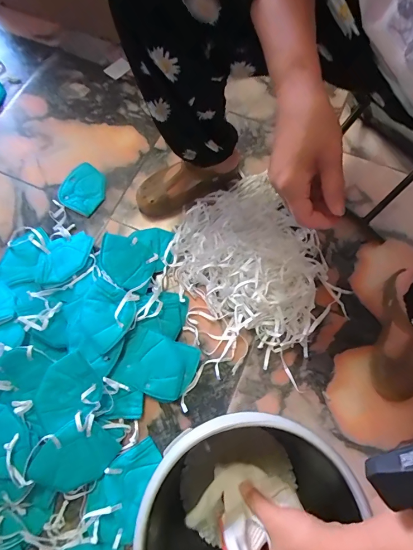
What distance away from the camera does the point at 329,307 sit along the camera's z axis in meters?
0.649

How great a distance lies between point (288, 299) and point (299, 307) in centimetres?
3.2

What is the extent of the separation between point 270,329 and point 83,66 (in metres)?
0.787

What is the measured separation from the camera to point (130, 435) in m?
0.577

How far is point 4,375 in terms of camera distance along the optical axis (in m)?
0.538

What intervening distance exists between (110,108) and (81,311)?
0.511 m

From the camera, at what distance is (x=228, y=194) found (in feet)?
2.304

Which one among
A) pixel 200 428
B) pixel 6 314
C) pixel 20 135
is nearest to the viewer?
pixel 200 428

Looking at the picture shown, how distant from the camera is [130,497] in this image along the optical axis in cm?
53.4

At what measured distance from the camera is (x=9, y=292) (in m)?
0.616

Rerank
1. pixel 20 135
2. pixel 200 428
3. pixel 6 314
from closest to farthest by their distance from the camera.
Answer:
pixel 200 428 < pixel 6 314 < pixel 20 135

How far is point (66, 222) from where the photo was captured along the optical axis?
2.309 ft

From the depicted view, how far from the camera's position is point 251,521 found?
358 millimetres

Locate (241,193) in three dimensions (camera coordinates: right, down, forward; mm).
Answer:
(78, -179, 710)

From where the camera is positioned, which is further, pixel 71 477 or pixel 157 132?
pixel 157 132

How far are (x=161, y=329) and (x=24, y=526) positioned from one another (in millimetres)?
380

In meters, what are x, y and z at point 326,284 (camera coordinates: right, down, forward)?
(0.250, 0.020, 0.672)

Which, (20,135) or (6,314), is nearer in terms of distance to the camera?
(6,314)

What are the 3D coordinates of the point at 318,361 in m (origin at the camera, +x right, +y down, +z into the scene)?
(0.219, 0.168, 0.628)

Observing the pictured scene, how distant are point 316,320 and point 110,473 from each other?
46.0 centimetres

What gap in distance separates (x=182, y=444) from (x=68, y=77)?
35.04 inches

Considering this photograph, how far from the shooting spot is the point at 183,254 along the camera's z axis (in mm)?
674

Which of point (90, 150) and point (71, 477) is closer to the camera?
point (71, 477)
